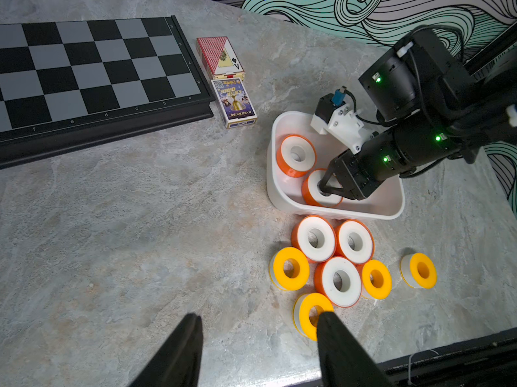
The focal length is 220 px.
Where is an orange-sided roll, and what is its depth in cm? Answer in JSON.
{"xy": [295, 156], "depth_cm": 39.8}
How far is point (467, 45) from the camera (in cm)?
67.3
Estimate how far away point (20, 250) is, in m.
0.260
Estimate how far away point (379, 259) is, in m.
0.394
